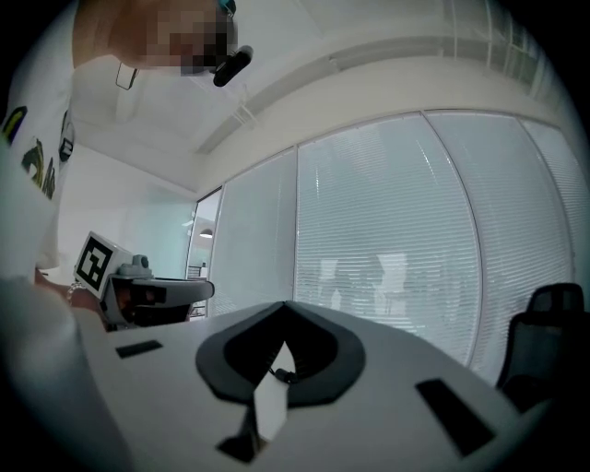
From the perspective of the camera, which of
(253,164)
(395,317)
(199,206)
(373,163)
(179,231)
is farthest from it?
(199,206)

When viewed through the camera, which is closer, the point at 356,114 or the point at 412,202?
the point at 412,202

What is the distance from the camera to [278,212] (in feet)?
3.541

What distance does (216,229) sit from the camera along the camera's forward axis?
1481mm

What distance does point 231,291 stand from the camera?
1.150 meters

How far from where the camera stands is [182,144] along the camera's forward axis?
1.878 m

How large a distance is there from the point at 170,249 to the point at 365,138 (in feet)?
8.767

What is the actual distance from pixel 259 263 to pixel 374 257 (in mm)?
807

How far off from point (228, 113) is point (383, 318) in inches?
113.47

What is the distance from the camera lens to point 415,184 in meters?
0.631

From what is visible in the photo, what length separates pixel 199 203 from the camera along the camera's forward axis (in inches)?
81.04

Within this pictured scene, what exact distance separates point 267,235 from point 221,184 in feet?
3.822

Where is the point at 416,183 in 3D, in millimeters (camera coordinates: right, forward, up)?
(699, 628, 292)

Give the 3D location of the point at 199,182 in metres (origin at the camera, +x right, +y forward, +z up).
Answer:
(-1.708, 2.130, 0.923)

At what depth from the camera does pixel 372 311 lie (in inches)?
24.47

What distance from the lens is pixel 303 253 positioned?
0.903 meters

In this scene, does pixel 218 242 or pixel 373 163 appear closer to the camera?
pixel 373 163

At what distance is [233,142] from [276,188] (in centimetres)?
147.4

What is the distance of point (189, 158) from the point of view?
2.001 metres

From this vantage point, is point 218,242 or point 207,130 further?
point 207,130

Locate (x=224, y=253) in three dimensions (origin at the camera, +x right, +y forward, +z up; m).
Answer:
(-0.712, 1.314, -0.188)

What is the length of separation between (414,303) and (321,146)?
124.3cm

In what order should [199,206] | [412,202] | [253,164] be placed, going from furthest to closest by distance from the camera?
[199,206]
[253,164]
[412,202]
